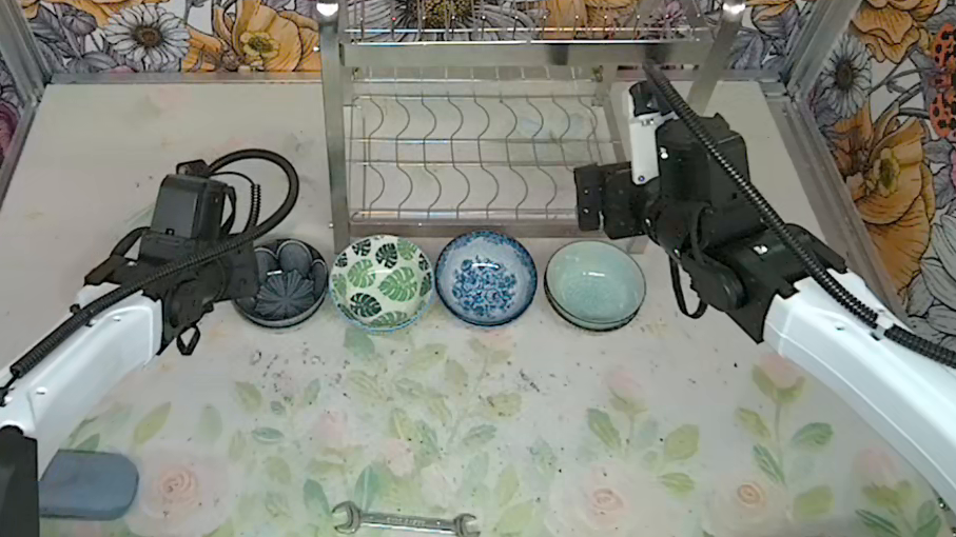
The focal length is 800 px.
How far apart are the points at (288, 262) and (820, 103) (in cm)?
86.2
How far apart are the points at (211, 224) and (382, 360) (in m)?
0.322
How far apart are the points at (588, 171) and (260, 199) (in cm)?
31.4
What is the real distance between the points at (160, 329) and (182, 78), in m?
0.710
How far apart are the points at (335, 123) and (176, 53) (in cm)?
48.3
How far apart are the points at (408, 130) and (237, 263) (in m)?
0.376
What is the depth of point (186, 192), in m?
0.694
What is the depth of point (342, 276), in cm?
94.3
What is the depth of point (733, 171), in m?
0.530
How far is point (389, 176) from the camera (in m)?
1.062
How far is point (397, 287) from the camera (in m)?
0.966
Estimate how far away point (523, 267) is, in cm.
95.2
